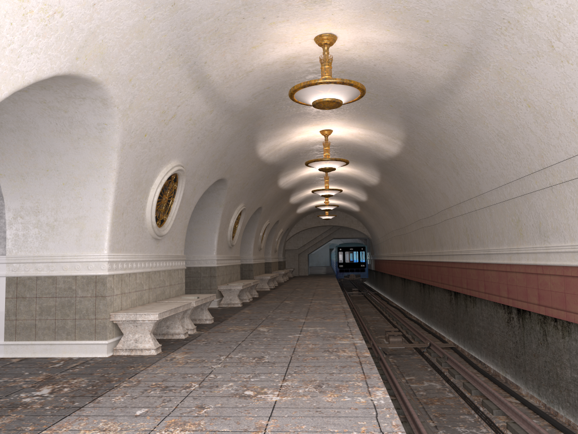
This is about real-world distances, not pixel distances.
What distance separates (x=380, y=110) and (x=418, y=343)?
19.5 feet

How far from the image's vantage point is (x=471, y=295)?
10.6m

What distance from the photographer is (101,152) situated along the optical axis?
19.1 feet

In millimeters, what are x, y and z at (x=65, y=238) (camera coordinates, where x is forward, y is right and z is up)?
(6143, -2746, -267)

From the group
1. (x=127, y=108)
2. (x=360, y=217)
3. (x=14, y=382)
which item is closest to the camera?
(x=14, y=382)

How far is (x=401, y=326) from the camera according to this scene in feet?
49.3

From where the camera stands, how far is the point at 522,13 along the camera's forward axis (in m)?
4.71

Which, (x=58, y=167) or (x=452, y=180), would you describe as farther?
(x=452, y=180)

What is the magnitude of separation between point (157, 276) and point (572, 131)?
5953 millimetres

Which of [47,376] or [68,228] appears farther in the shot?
[68,228]

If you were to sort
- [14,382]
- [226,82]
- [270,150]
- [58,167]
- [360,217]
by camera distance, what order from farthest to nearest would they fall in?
[360,217]
[270,150]
[226,82]
[58,167]
[14,382]

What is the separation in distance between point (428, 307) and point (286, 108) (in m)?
8.70

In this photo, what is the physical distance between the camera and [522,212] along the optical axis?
7.31 meters

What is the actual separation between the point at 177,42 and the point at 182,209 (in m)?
3.98

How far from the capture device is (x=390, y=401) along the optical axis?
3.91 metres

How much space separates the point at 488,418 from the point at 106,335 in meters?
5.10

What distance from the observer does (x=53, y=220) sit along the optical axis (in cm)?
615

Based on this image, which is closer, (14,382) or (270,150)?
(14,382)

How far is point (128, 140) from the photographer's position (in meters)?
5.94

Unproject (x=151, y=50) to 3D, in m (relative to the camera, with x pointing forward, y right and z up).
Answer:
(5.14, -1.41, 1.71)

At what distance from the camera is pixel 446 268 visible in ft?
40.4

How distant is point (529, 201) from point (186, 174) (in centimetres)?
528

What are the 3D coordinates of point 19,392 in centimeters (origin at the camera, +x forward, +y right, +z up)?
(440, -237, -154)
